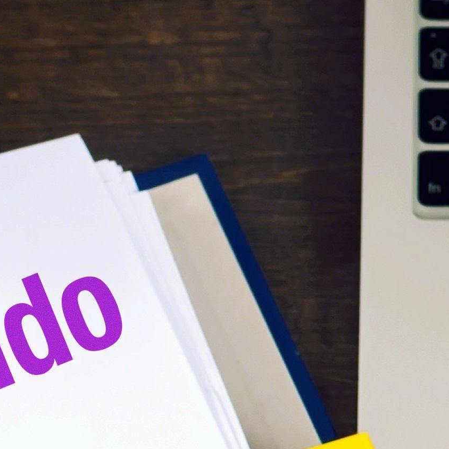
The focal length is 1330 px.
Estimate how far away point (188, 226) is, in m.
0.413
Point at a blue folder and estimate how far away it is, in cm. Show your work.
Position in the image: (251, 279)
Edges: (182, 162), (335, 437)
Span in pixels = √((335 - 182)² + (437 - 162)²) = 315 px
True span ≈ 9.8 cm
Depth = focal length · true span / span in pixels = 1330 · 9.8 / 315 = 41.4 cm
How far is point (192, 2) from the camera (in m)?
0.425
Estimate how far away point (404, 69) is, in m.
0.409
